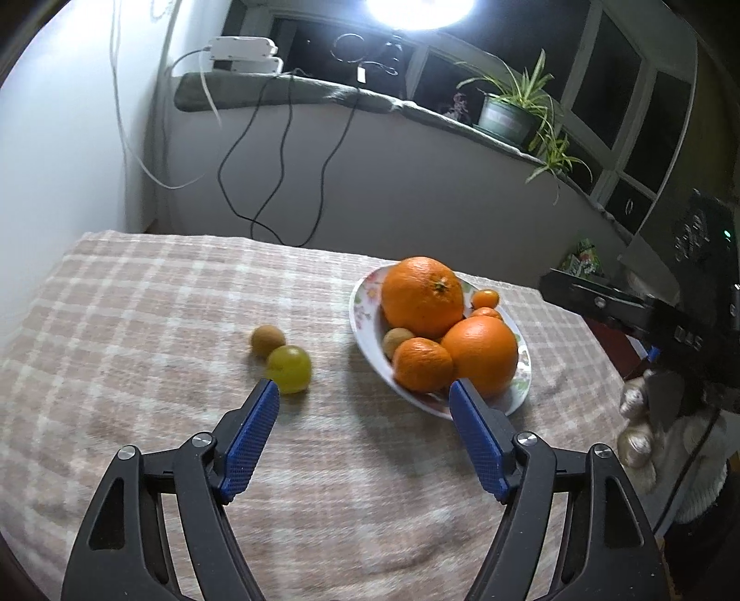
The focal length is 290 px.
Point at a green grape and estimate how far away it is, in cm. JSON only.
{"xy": [289, 364], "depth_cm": 17.9}
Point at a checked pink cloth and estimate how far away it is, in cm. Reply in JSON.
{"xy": [366, 499], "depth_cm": 14.8}
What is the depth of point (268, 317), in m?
0.237
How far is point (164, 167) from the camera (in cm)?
42.8
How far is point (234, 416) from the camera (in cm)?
8.5
